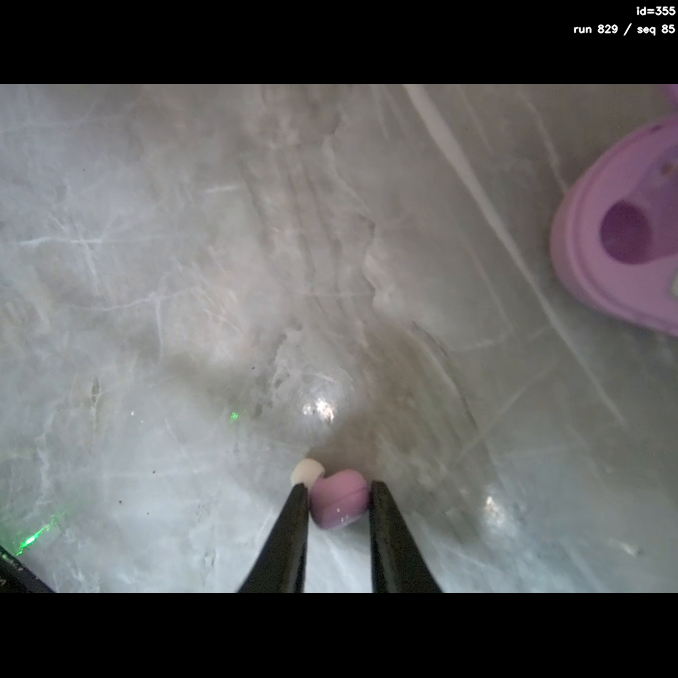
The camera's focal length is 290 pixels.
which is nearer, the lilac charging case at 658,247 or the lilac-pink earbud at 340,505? The closer one is the lilac charging case.
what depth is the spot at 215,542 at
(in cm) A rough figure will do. Its depth is about 12cm.
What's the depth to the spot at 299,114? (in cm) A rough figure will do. Its depth is about 9cm.
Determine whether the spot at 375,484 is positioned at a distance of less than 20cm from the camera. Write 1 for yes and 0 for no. 1
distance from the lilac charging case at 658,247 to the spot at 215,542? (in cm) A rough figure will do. The distance is about 17cm.
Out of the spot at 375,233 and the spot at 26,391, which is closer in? The spot at 375,233, it seems.
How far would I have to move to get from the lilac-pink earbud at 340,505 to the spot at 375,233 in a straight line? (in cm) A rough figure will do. ~8cm
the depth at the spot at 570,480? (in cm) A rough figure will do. 9cm, roughly.
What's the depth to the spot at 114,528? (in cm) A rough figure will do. Maybe 13cm.
